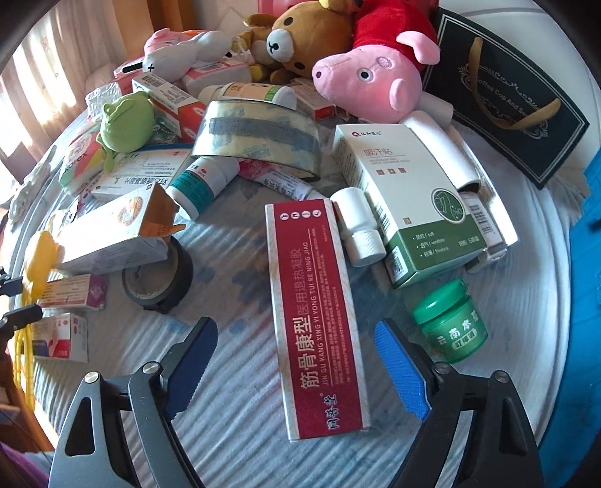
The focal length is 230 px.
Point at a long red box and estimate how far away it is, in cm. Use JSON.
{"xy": [311, 311], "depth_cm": 12.1}
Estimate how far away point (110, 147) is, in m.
0.169
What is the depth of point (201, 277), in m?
0.154
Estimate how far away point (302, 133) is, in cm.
15.2
